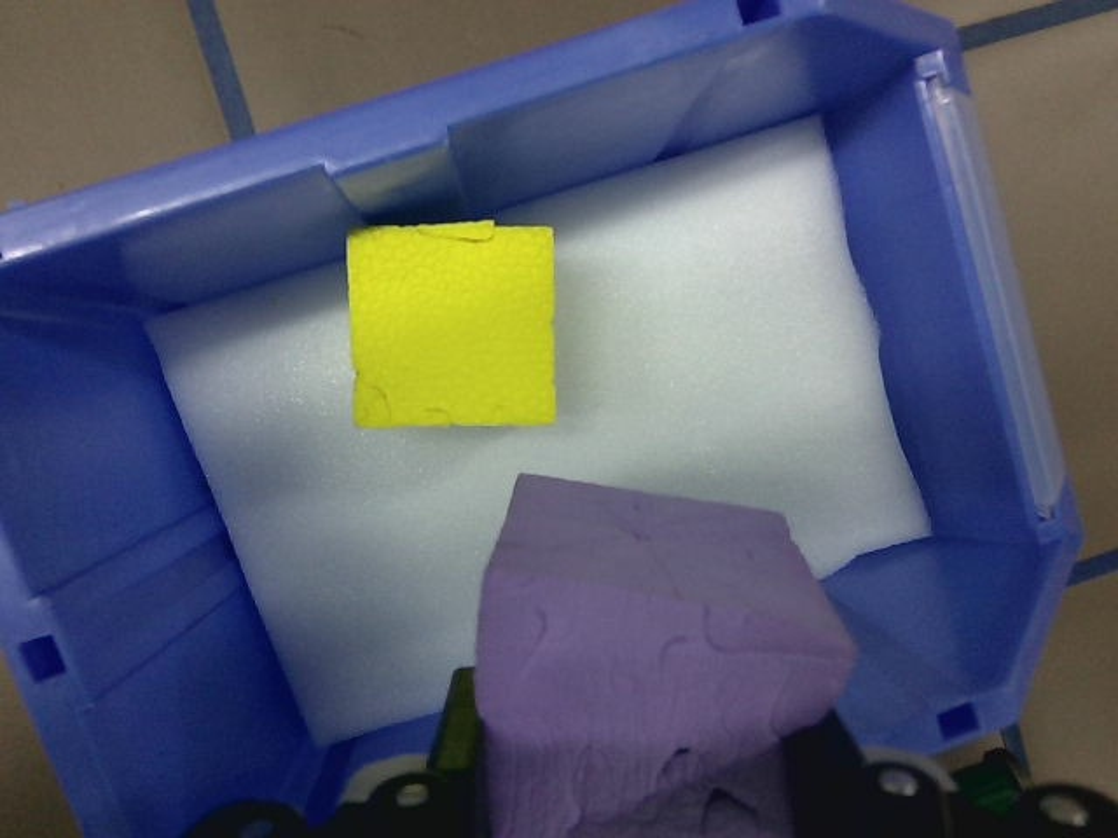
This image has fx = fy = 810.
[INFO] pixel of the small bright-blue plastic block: Not in frame
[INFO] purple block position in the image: x=657, y=671
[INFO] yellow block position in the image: x=453, y=323
